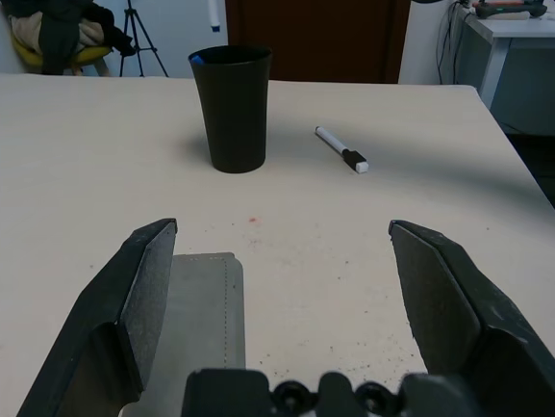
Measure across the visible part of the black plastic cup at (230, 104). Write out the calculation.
True size ≈ 13.3 cm
Edge pixels: (230, 46), (230, 172)
Size in the image = 172 - 46 = 126 px
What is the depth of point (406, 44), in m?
1.92
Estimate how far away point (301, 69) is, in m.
2.12
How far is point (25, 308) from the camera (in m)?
0.26
